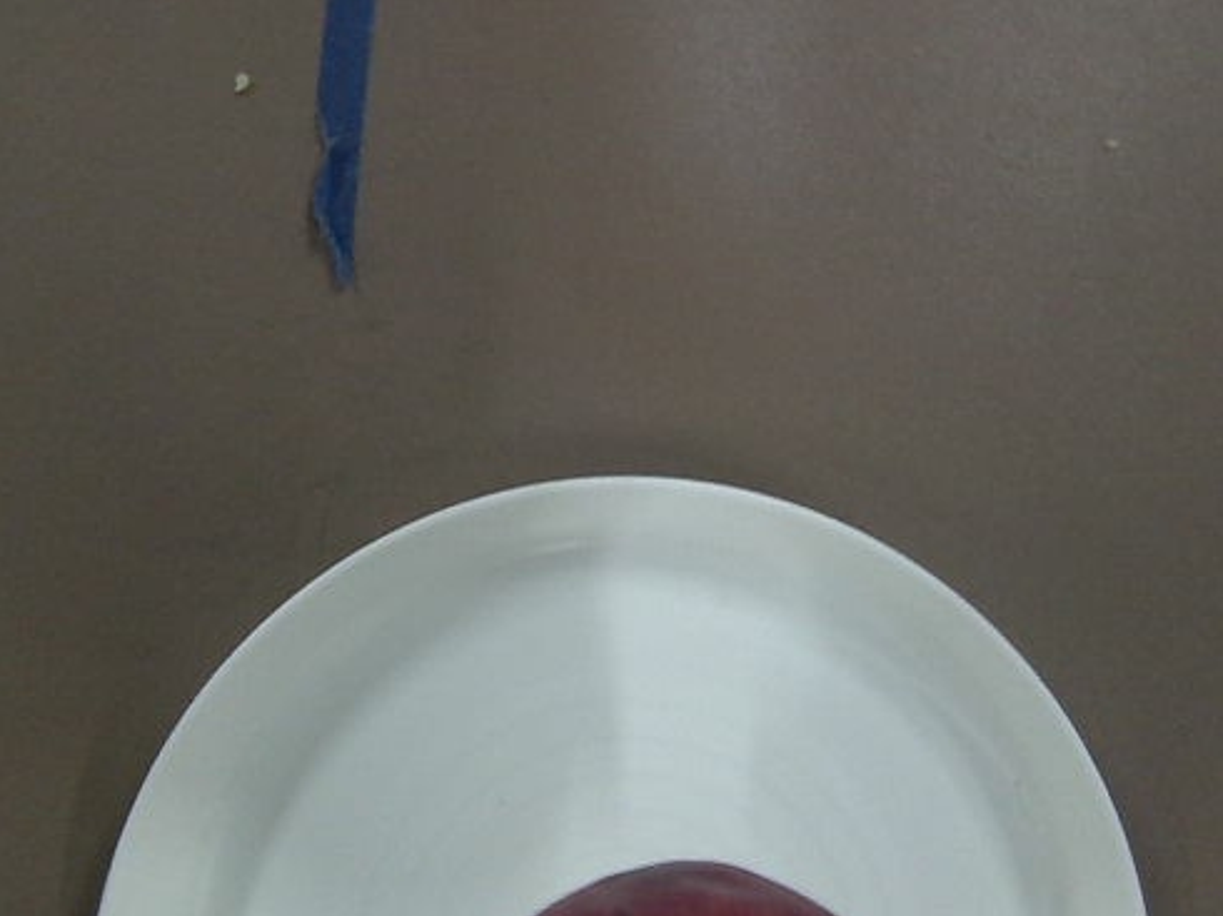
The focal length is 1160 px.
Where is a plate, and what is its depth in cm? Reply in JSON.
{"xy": [570, 682], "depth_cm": 22.0}
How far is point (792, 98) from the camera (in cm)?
24.3
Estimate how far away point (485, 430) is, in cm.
23.0
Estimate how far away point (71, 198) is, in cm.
22.9
